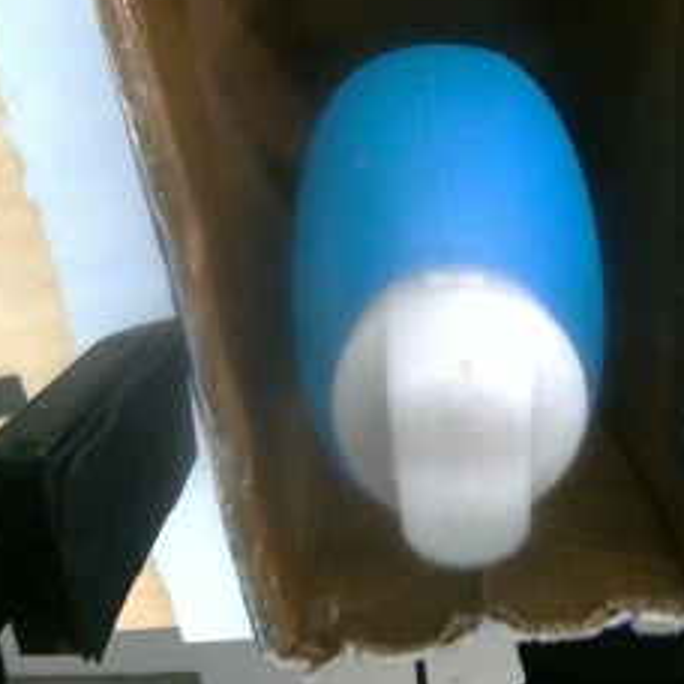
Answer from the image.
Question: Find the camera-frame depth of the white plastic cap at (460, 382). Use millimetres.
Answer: 82 millimetres

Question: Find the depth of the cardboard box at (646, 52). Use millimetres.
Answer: 136 millimetres

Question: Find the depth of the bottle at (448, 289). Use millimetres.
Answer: 84 millimetres

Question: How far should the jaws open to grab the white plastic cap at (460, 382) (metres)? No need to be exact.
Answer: 0.03 metres

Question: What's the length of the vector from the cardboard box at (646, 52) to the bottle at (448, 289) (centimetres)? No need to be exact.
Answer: 9 centimetres

